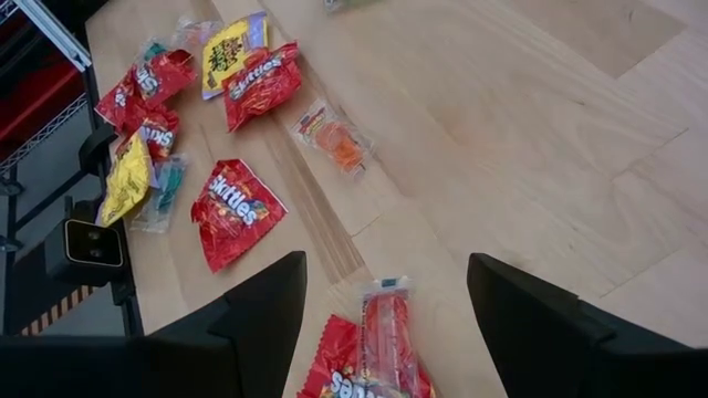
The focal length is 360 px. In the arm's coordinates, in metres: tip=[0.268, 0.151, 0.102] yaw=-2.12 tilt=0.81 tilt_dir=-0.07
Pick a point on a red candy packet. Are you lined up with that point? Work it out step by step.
Red candy packet: at (239, 210)
Where the gripper would land if lowered straight down: (457, 292)
Error right in the picture ≈ -0.155 m
Error up in the picture ≈ 0.066 m
Picture right, in the arm's axes = (cos(yaw), sin(yaw)) = (cos(-2.12), sin(-2.12)) = (-0.522, -0.853)
Picture up, in the arm's axes = (-sin(yaw), cos(yaw)) = (0.853, -0.522)
Move = error right × picture right + error up × picture up = -0.155 × (-0.522, -0.853) + 0.066 × (0.853, -0.522) = (0.137, 0.098) m
Goal = tip + move = (0.268, 0.151) + (0.137, 0.098) = (0.405, 0.249) m
Length of the move = √(0.137² + 0.098²) = 0.168 m
Lined up (within 0.02 m)? 0.168 ≥ 0.02, so no
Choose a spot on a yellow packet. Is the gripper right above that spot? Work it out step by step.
Yellow packet: at (128, 180)
Where the gripper would land if lowered straight down: (457, 292)
Error right in the picture ≈ -0.271 m
Error up in the picture ≈ 0.104 m
Picture right, in the arm's axes = (cos(yaw), sin(yaw)) = (cos(-2.12), sin(-2.12)) = (-0.522, -0.853)
Picture up, in the arm's axes = (-sin(yaw), cos(yaw)) = (0.853, -0.522)
Move = error right × picture right + error up × picture up = -0.271 × (-0.522, -0.853) + 0.104 × (0.853, -0.522) = (0.230, 0.177) m
Goal = tip + move = (0.268, 0.151) + (0.230, 0.177) = (0.498, 0.328) m
Length of the move = √(0.230² + 0.177²) = 0.290 m
Lined up (within 0.02 m)? 0.290 ≥ 0.02, so no
